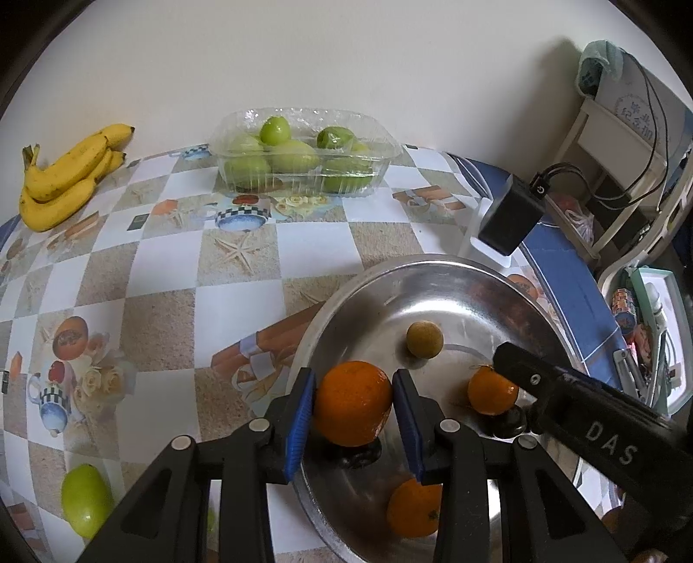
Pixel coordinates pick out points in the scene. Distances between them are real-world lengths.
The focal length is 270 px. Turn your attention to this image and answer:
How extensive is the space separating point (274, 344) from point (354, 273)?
0.084 meters

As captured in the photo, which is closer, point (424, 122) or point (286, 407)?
point (286, 407)

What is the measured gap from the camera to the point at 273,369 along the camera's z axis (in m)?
0.157

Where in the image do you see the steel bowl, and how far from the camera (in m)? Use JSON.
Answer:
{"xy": [433, 269], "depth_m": 0.189}

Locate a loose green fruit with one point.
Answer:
(85, 500)

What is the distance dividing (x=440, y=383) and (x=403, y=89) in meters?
0.387

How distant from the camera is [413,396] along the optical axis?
0.091 m

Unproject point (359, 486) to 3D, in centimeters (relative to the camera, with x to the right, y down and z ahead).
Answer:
(0.5, 10.5, 12.8)

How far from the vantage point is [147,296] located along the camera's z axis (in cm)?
16.0

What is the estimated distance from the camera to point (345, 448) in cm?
12.5

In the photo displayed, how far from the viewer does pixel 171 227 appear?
19.6 centimetres

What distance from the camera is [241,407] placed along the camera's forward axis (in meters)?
0.141

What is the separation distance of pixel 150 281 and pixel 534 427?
322mm

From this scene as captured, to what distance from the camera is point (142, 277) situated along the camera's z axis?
0.542ft

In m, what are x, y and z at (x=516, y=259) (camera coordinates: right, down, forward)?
(0.200, -0.056, 0.274)

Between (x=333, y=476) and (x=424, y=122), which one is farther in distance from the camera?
(x=424, y=122)

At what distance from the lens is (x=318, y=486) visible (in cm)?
10.8

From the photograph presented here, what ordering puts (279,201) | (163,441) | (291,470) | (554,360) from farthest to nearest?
(279,201), (554,360), (163,441), (291,470)

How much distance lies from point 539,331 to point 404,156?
0.973 ft
